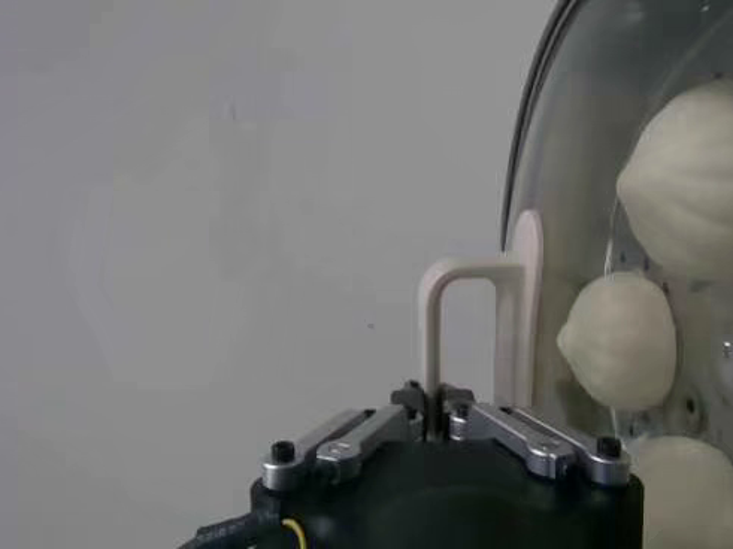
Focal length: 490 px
> How far is pixel (306,29) from where the picture was taken? [centimetres]
49.8 cm
> Estimate the distance from the camera to pixel (306,340). [centimetres]
54.2 cm
> Do you think pixel (363,190) or pixel (603,476) is closer to the camera?
pixel (603,476)
> Of pixel (124,439) and pixel (532,488), which is a longer way from the camera?
pixel (124,439)
